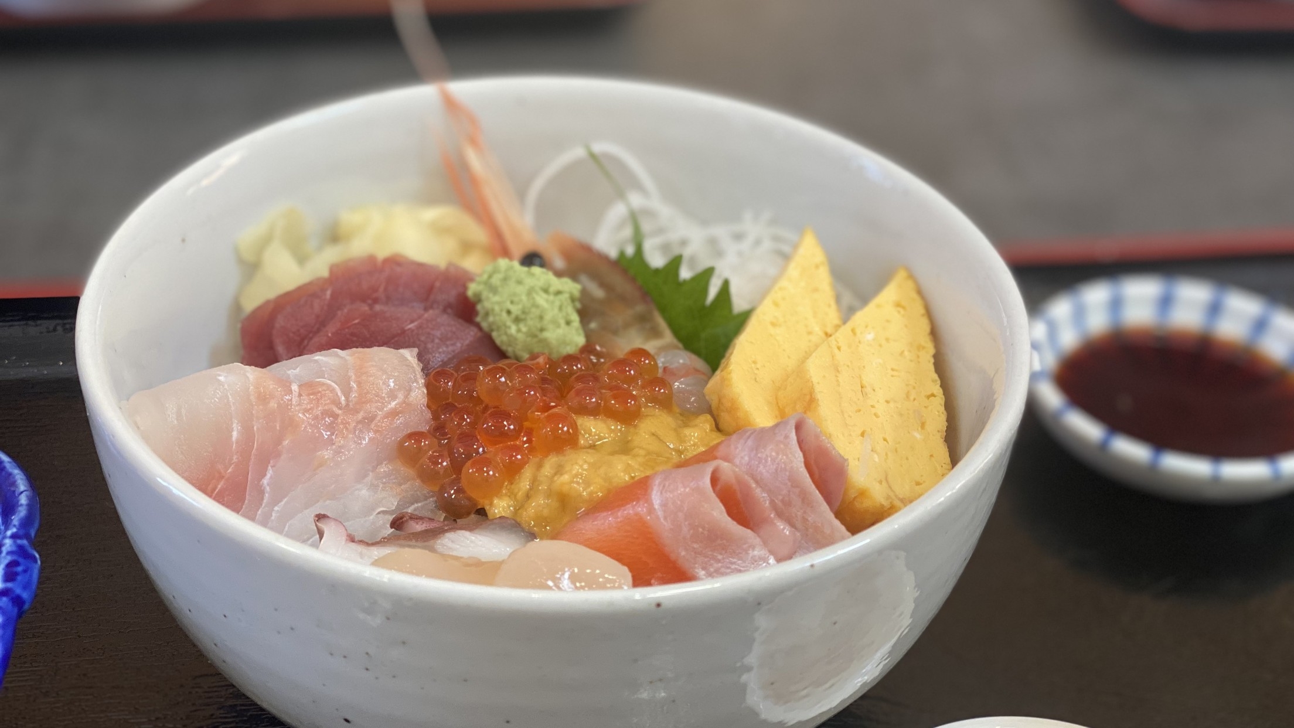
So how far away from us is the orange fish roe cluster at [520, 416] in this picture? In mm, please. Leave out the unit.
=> 301
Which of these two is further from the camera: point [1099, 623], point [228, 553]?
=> point [1099, 623]
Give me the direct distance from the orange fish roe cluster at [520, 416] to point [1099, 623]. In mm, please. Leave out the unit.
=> 142
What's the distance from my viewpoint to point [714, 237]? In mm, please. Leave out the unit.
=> 385
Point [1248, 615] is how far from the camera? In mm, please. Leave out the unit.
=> 344
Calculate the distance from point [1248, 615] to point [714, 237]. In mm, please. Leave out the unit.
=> 155
